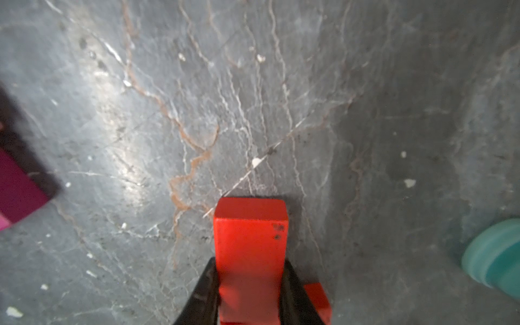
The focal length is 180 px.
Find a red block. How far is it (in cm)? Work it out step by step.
Position in the image: (250, 221)
Edges: (215, 259), (283, 262)
Size in pixels = sqrt((283 - 215)**2 + (262 - 259)**2) = 68 px
Actual size ~ 2.9 cm
Distance = focal length * actual size / size in pixels = 180 * 2.9 / 68 = 7.7 cm
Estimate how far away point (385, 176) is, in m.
0.09
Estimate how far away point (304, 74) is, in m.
0.07
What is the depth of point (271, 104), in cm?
7.3
